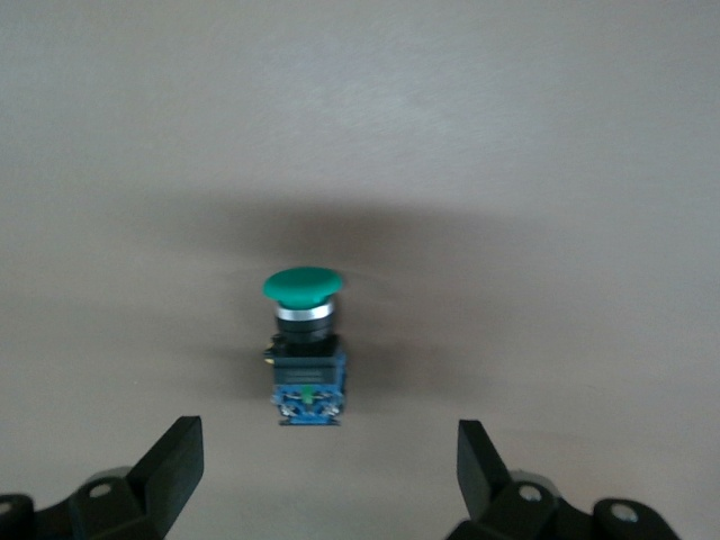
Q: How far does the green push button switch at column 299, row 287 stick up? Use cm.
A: ~2.5 centimeters
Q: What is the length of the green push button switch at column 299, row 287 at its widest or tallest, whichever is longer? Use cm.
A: ~3.8 centimeters
